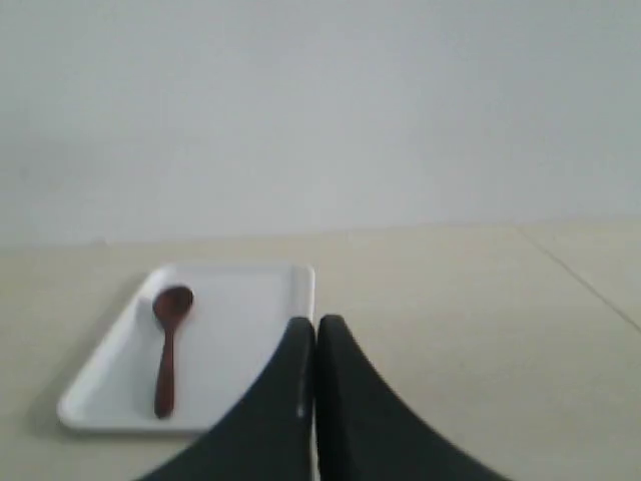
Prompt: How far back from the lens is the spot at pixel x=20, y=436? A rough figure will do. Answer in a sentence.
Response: The depth is 37 centimetres.

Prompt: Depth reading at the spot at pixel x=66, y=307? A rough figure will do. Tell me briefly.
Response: Maybe 54 centimetres.

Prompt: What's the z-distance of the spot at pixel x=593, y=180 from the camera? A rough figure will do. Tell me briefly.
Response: 70 centimetres from the camera.

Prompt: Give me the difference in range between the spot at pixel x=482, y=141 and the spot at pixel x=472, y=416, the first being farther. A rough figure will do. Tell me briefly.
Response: About 28 centimetres.

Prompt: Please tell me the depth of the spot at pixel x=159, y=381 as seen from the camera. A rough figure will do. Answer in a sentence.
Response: I'd say 41 centimetres.

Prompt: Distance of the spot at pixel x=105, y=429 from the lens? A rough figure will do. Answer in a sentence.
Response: Its depth is about 37 centimetres.

